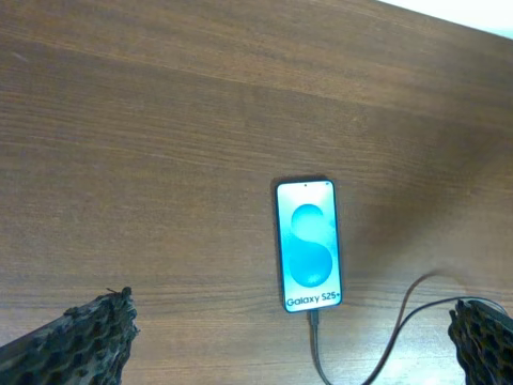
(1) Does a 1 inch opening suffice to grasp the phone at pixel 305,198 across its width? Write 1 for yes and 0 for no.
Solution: 0
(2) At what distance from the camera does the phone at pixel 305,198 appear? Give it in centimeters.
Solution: 43
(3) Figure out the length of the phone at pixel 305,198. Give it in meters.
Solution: 0.16
